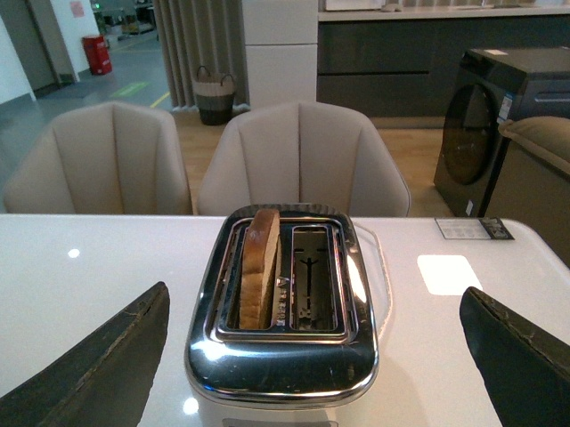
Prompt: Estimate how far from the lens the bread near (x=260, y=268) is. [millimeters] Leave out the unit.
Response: 298

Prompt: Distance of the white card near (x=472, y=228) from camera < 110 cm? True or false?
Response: true

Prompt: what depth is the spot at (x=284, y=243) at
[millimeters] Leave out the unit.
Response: 384

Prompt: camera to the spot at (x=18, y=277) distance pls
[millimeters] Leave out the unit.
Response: 636

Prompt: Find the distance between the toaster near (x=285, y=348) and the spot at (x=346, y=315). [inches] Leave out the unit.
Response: 2.4

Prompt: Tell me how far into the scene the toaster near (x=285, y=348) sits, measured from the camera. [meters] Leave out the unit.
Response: 0.269

